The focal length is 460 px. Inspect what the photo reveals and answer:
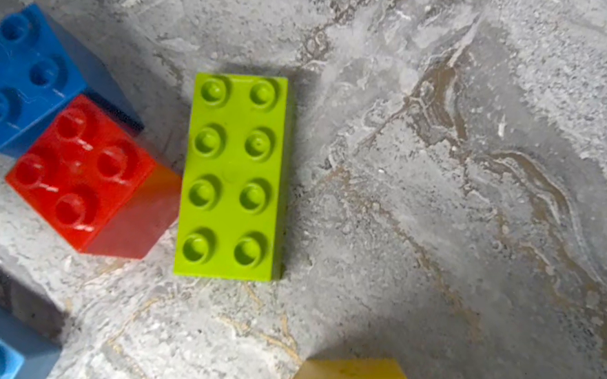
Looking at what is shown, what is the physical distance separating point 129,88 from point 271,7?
61mm

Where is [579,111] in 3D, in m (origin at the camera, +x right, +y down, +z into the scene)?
(0.104, -0.027, 0.164)

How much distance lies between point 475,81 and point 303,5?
72mm

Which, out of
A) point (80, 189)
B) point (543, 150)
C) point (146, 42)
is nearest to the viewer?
point (80, 189)

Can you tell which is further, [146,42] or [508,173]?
[146,42]

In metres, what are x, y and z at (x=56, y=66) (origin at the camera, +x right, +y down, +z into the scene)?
(-0.071, -0.033, 0.146)

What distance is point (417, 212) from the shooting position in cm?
16.5

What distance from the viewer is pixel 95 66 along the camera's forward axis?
0.170 meters

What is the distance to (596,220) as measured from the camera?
156 millimetres

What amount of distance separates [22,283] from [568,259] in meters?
0.196

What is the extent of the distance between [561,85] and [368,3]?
0.079m

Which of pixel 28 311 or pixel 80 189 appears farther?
pixel 28 311

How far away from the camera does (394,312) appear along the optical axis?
160 millimetres

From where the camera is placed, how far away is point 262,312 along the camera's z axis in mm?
165

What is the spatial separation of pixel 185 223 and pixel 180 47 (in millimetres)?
70

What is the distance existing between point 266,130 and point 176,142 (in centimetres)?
4.2

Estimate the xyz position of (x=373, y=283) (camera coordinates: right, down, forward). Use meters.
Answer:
(0.025, 0.031, 0.162)

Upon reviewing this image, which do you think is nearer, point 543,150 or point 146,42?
point 543,150

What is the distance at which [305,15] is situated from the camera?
0.183 metres

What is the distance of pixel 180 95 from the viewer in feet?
0.602

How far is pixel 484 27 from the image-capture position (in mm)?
174

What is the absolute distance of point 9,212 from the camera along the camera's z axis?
183 mm

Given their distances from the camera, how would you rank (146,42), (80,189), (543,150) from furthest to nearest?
(146,42) → (543,150) → (80,189)
